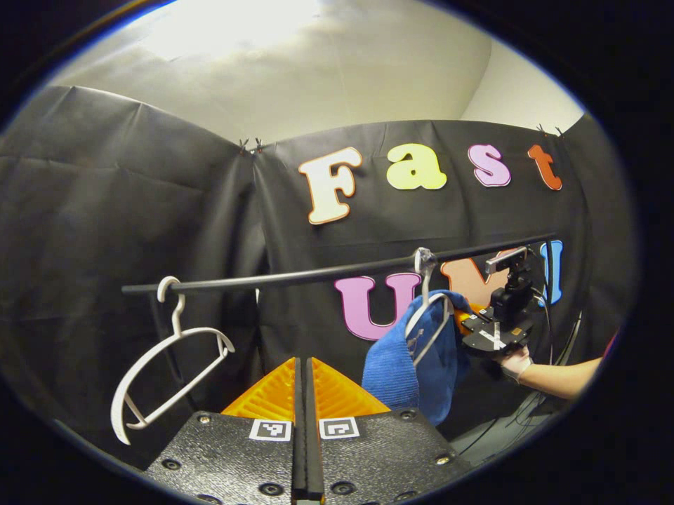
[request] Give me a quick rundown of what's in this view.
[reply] Fisheye view past a gripper with orange fingers, facing a dark rod with two white hangers, the left one bare and the right one with a blue cloth on it. A gloved hand at right is near a second black device with a camera-like unit on top. Behind it all are black sheets with colorful cutout letters, including "Fast" along the top.
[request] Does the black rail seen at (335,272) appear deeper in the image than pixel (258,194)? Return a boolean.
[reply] false
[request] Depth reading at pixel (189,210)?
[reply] 550 mm
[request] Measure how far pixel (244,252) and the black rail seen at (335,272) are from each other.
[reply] 602 mm
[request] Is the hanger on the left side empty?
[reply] Yes, nothing on it
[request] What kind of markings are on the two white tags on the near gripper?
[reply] Black square fiducial-style patterns
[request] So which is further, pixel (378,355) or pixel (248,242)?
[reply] pixel (248,242)
